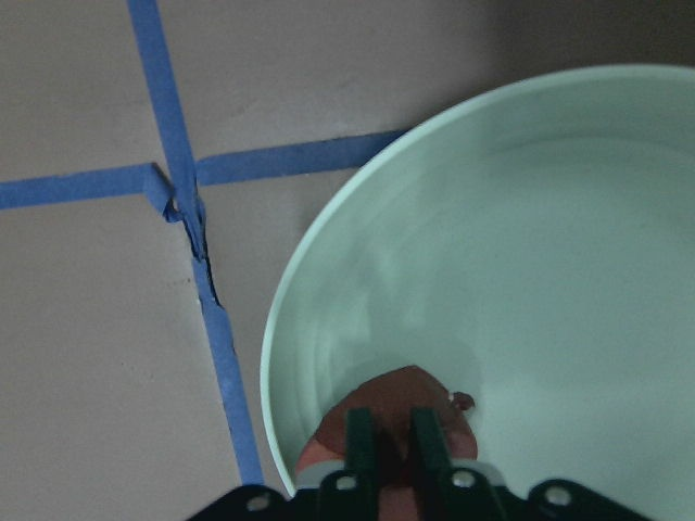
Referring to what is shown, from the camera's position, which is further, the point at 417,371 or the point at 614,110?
the point at 417,371

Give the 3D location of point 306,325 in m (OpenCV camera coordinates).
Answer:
(-0.014, 0.020, 0.163)

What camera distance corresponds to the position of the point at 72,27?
16.4 centimetres

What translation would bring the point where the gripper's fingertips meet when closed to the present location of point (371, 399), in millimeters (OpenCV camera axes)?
(-6, -13, 1)

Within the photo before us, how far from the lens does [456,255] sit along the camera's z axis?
0.164 m

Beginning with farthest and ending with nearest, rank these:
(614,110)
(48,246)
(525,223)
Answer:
(48,246)
(525,223)
(614,110)

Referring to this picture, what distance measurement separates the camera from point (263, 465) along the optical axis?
209mm

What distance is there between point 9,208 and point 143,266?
0.055 metres

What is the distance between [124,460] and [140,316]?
7.2 centimetres

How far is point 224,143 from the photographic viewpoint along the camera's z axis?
0.169 metres

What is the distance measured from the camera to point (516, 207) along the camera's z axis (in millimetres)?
157

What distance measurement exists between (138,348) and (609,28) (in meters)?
0.195

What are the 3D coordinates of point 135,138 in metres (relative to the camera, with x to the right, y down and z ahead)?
(-0.074, -0.043, 0.173)

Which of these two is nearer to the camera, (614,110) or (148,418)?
(614,110)

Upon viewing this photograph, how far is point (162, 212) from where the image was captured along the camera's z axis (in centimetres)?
17.9

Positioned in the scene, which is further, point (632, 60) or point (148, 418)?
point (148, 418)

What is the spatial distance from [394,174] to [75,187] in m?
0.118

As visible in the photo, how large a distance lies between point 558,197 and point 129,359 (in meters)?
0.170

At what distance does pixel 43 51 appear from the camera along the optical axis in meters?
0.168

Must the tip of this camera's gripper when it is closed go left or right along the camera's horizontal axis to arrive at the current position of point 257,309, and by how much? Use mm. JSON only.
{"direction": "left", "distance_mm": 47}

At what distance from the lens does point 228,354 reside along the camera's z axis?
7.64 inches

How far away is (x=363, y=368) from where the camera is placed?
0.177 metres

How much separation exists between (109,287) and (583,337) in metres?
0.172

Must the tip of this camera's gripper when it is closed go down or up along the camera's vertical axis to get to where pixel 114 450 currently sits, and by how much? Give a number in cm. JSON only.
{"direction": "down", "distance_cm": 2.4}

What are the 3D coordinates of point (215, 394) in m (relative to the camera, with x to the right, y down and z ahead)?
(-0.054, 0.053, 0.201)

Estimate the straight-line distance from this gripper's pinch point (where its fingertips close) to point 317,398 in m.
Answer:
0.030

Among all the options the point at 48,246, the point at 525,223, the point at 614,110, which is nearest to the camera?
the point at 614,110
